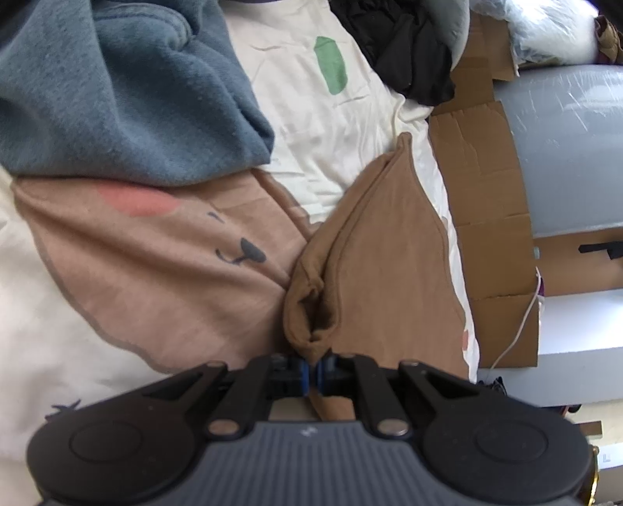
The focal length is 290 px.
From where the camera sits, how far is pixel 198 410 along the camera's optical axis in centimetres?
6.8

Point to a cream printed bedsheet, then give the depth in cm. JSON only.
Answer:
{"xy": [331, 129], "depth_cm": 20.3}

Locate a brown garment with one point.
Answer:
[389, 273]

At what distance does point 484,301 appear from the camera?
2.078 ft

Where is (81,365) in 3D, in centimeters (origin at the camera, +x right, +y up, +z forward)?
(-7.7, -3.1, 7.2)

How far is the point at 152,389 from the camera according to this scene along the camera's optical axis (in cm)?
7.1

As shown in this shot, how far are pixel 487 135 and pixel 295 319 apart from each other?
62.1 cm

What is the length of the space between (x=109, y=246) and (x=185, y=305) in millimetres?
39

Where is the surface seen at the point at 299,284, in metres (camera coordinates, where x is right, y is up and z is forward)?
(-0.005, -0.005, 0.148)

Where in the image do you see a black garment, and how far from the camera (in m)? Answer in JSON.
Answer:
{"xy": [401, 51], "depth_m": 0.274}

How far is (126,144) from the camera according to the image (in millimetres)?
74

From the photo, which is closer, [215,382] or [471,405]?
[471,405]

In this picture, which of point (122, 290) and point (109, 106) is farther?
point (122, 290)

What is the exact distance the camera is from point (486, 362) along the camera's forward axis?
682 millimetres

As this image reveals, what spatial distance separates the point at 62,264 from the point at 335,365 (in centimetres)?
10.6

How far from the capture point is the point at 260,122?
12.3cm

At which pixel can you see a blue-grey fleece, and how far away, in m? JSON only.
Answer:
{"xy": [117, 97], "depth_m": 0.069}

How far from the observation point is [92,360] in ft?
0.251

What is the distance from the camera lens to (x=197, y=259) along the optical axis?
10.6 centimetres

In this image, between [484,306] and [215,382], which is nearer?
[215,382]

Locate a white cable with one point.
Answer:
(519,331)

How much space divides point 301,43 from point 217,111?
148mm
